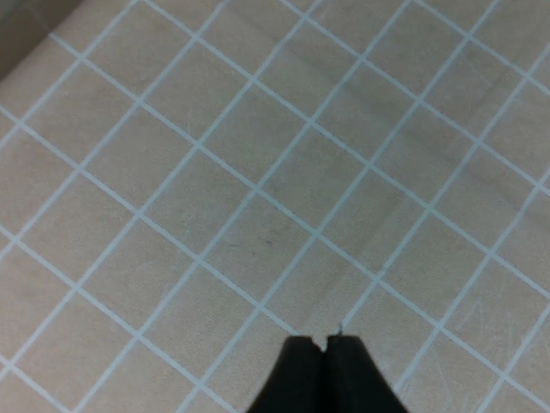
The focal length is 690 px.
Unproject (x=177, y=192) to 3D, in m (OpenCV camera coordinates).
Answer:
(-0.049, -0.007, 0.352)

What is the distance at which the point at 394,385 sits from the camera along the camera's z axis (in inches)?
13.12

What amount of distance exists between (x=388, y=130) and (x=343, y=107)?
2.7 cm

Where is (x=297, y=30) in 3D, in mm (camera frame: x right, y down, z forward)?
(12, -96, 374)

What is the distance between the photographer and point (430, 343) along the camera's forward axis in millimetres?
338

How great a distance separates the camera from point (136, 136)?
0.358m

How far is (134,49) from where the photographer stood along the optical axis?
1.210ft

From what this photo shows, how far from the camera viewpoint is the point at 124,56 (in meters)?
0.368

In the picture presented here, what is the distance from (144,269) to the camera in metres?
0.343

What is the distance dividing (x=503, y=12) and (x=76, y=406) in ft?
0.997

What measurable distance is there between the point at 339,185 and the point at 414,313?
0.248 feet

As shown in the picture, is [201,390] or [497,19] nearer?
[201,390]

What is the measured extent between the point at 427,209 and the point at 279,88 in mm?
101

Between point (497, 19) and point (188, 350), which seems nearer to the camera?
point (188, 350)

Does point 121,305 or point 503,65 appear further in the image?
point 503,65

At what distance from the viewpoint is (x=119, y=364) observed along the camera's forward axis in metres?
0.333

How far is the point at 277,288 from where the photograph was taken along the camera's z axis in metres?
0.342

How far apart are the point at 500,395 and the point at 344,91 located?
174mm

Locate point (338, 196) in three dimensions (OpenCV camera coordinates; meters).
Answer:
(0.033, -0.005, 0.353)

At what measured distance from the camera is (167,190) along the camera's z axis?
0.352 metres

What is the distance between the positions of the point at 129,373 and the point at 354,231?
0.131 meters
